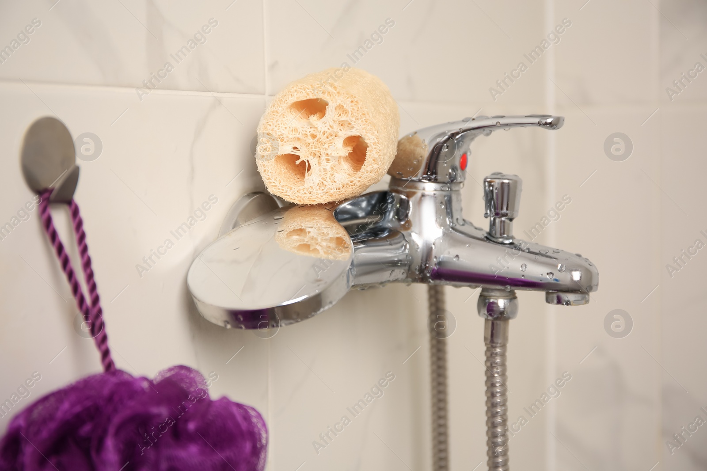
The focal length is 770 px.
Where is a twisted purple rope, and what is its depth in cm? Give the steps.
Pixel: (74, 281)
Endpoints: (49, 188), (112, 370)
Span in the image = √((112 - 49)² + (370 - 188)²) = 193 px
True span ≈ 8.9 cm
Distance from the camera = focal length × true span / span in the image = 770 × 8.9 / 193 = 35.5 cm
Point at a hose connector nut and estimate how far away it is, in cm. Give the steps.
Pixel: (498, 304)
Endpoints: (477, 302), (518, 306)
Span in the image = √((518 - 477)² + (306 - 302)²) = 41 px
True span ≈ 2.5 cm
Distance from the camera = focal length × true span / span in the image = 770 × 2.5 / 41 = 47.0 cm
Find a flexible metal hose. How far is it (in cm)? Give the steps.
Pixel: (496, 394)
Endpoints: (495, 320), (498, 470)
Span in the image = √((498 - 495)² + (470 - 320)²) = 150 px
True span ≈ 9.4 cm
Distance from the camera = focal length × true span / span in the image = 770 × 9.4 / 150 = 48.3 cm
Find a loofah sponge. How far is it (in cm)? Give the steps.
Pixel: (328, 136)
Endpoints: (266, 182), (389, 93)
Span in the image = √((389 - 266)² + (182 - 93)²) = 152 px
True span ≈ 8.0 cm
Distance from the camera = focal length × true span / span in the image = 770 × 8.0 / 152 = 40.5 cm
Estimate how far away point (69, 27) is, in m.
0.355
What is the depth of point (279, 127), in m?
0.401
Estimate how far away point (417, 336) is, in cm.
55.6
